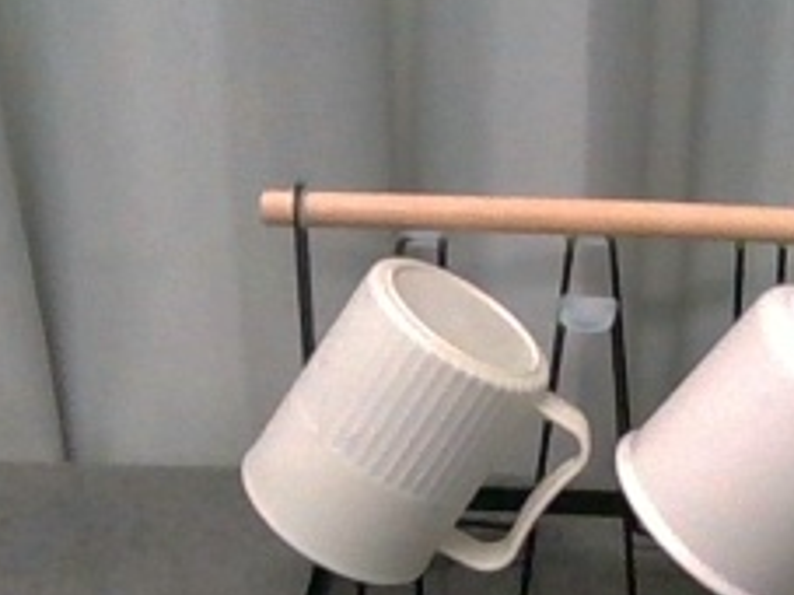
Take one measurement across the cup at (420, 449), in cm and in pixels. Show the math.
True size: about 11.4 cm
Edges: (337, 570), (512, 317)
Size in pixels = sqrt((512 - 337)^2 + (570 - 317)^2) = 308 px
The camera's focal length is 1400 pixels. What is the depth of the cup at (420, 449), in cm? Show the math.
Distance = focal length * true size / size in pixels = 1400 * 11.4 / 308 = 51.8 cm
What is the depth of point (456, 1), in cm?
61.2
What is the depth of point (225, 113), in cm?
61.3
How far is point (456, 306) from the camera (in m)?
0.52
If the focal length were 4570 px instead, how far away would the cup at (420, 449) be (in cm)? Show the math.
Distance = focal length * true size / size in pixels = 4570 * 11.4 / 308 = 169.1 cm
